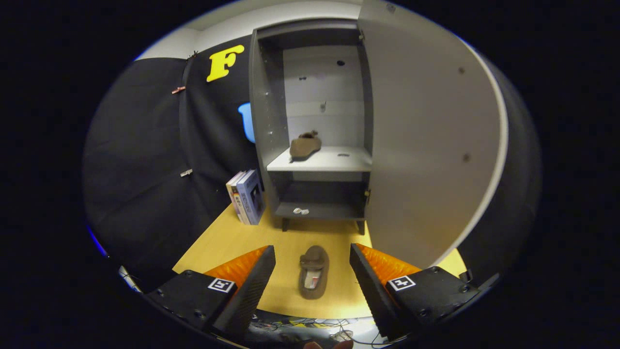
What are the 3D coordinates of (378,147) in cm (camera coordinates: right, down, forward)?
(16.6, -9.9, 38.0)

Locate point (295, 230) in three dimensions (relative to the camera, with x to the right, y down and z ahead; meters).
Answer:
(-0.078, 0.242, 0.637)

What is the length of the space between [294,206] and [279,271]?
290 mm

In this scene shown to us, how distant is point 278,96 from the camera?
0.53 meters

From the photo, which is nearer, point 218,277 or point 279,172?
point 218,277

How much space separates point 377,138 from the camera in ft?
1.25

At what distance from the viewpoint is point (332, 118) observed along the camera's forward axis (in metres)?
0.65

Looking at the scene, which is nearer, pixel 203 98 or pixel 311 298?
pixel 311 298

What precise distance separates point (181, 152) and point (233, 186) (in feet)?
1.80

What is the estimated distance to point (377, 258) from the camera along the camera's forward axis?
108mm

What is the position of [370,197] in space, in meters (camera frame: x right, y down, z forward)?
(0.173, 0.059, 0.469)

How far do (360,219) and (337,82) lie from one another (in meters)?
0.64

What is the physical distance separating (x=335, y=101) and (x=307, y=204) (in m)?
0.52

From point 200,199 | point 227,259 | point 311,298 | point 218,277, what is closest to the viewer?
point 218,277

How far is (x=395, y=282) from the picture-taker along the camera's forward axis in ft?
0.22

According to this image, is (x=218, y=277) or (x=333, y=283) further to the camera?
(x=333, y=283)

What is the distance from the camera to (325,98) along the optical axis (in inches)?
23.85

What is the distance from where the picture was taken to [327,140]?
2.309 feet

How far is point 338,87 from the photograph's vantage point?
0.57 m

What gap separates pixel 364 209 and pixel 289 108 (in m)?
0.58

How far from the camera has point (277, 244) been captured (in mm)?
570

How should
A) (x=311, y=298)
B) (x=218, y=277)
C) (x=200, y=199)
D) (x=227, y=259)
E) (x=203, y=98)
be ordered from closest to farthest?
(x=218, y=277) → (x=311, y=298) → (x=227, y=259) → (x=203, y=98) → (x=200, y=199)

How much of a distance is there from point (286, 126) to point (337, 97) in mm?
270
